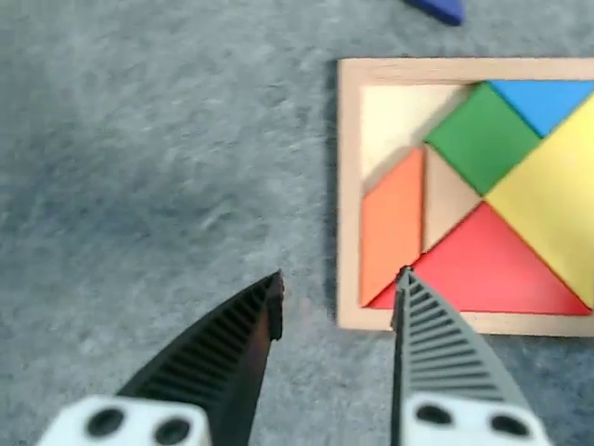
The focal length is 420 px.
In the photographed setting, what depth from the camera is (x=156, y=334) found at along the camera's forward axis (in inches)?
7.92

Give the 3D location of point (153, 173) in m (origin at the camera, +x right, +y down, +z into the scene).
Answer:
(-0.068, -0.023, 0.199)

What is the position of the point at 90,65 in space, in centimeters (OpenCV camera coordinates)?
(-9.7, -7.4, 19.8)

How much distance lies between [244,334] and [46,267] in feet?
0.476

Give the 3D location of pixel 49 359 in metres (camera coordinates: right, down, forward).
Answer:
(-0.120, 0.066, 0.203)

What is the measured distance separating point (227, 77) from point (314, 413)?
163 millimetres

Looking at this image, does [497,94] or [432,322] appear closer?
[432,322]

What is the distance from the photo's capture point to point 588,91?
182 millimetres

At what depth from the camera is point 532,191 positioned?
0.184m

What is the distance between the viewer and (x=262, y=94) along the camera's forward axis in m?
0.196

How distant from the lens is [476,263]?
18.6cm

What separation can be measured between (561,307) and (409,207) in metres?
0.079

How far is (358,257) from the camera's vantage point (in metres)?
0.192

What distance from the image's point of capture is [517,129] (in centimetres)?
18.3

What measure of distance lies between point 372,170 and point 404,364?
0.117 metres

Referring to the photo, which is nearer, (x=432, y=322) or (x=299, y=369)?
(x=432, y=322)

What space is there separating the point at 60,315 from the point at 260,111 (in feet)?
0.449

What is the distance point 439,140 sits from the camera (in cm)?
18.5

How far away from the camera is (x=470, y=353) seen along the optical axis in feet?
0.304

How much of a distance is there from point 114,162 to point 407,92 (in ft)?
0.461
